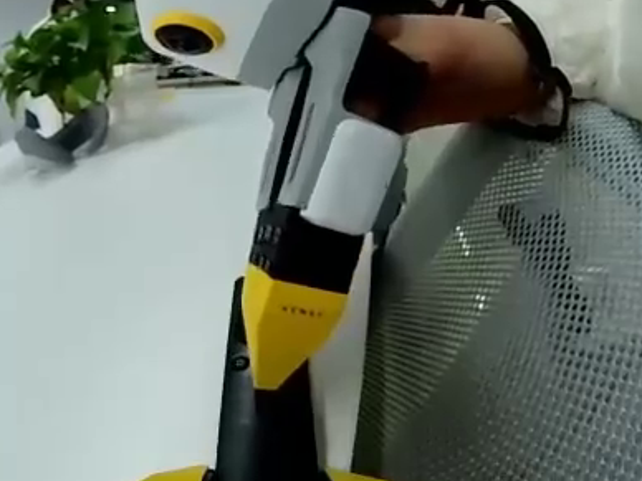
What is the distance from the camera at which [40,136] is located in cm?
37.6

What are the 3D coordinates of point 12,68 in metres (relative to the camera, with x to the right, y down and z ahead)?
(-0.526, -0.350, 0.390)

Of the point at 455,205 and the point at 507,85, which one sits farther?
the point at 455,205

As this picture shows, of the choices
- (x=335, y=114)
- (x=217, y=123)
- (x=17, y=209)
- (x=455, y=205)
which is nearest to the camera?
(x=335, y=114)

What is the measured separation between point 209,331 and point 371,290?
10.8cm

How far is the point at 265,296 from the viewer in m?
0.11

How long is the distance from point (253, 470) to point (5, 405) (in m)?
0.14

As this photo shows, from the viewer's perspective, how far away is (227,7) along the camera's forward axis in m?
0.10

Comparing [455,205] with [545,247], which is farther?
[455,205]

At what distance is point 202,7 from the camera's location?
95 mm

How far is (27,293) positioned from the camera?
0.616ft

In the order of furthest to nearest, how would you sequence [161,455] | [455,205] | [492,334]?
[455,205], [492,334], [161,455]

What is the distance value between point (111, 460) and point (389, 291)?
178 mm

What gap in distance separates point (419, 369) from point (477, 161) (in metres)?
0.12

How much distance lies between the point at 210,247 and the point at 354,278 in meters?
0.11

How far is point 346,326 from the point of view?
187 millimetres

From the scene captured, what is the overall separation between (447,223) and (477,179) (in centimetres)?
3.2

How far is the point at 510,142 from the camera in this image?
0.17 m

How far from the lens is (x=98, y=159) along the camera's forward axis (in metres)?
0.45

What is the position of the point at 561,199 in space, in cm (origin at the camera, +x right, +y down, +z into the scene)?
(10.7, -2.3, 12.8)

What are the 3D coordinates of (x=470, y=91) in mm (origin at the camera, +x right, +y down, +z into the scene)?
(65, -66, 132)

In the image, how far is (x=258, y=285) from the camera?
0.12 m

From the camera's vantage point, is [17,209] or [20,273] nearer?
[20,273]
